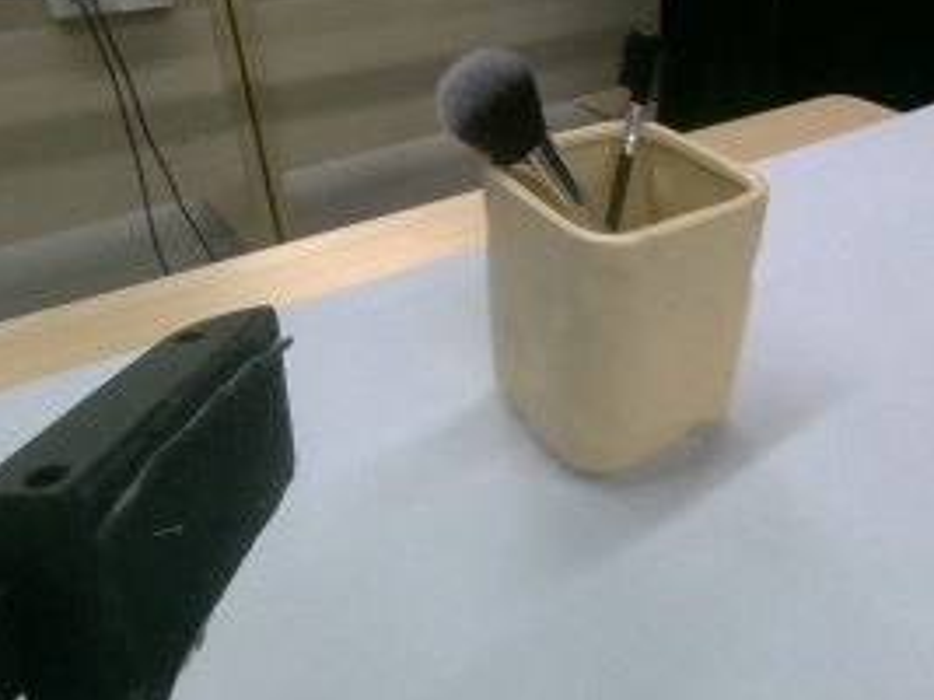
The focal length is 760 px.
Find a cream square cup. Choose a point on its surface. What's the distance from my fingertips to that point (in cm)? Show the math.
Where the fingertips would meet: pixel (630, 331), depth ≈ 11.2 cm
Cream square cup: pixel (624, 316), depth ≈ 24.2 cm
Ahead = object depth - fingertip depth = 24.2 - 11.2 = 13.0 cm
Right of the fingertips ≈ 1.0 cm
Down from the fingertips ≈ 0.3 cm
Straight-line distance = √(ahead² + right² + down²) = √(13.0² + 1.0² + 0.3²) = 13.0 cm
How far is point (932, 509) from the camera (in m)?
0.280
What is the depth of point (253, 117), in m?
1.370
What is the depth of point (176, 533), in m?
0.068
